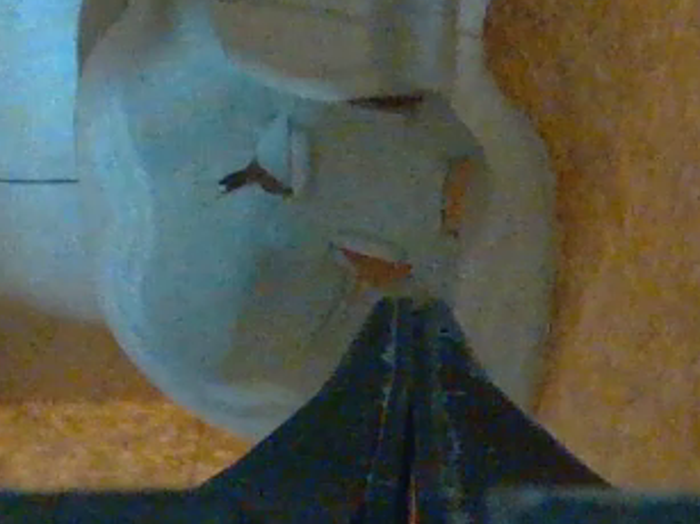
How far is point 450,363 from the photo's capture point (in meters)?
0.113

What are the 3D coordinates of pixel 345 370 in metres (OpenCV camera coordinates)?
(0.000, 0.012, 0.113)

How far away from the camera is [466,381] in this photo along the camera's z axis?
106mm

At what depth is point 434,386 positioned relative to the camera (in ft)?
0.345

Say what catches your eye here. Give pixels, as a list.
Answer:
- pale moulded tray (288, 96)

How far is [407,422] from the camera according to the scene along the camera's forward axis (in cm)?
9.8

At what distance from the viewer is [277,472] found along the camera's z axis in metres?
0.084

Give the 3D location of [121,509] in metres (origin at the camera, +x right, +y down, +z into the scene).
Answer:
(-0.008, 0.008, 0.035)

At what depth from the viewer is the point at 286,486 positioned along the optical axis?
0.264 feet

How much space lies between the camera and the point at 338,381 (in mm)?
108

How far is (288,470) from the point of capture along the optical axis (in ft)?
0.277
